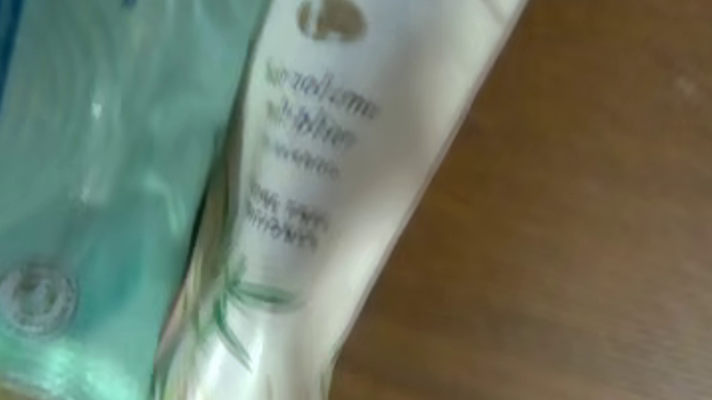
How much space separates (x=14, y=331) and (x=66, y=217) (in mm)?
24

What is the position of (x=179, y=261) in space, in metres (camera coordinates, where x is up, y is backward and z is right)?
(-0.012, -0.121, -0.033)

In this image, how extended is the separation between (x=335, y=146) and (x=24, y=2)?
0.054 meters

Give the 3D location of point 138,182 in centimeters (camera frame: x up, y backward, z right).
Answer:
(0.3, -11.6, -4.0)

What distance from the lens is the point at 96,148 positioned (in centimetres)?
11.2

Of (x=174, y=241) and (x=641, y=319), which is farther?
(x=641, y=319)

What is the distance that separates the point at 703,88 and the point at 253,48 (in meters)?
0.096

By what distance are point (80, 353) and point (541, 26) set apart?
0.117 meters

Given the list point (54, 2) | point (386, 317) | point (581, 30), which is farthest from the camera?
point (386, 317)

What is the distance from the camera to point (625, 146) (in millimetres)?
145

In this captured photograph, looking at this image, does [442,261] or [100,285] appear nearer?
[100,285]

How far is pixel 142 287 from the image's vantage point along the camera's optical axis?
120 millimetres

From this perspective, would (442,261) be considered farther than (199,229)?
Yes

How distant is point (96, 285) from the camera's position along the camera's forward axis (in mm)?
118

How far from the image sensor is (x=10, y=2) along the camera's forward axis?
0.327 feet

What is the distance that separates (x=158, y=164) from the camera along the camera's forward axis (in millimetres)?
116

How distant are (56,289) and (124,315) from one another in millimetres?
13

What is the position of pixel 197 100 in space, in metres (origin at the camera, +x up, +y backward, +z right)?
(0.018, -0.114, -0.028)

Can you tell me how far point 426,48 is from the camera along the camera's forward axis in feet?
0.358

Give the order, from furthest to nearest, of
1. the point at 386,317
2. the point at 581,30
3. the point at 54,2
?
the point at 386,317, the point at 581,30, the point at 54,2

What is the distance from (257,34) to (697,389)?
130 mm

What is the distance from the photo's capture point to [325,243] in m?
0.112

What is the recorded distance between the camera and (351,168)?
0.109 meters
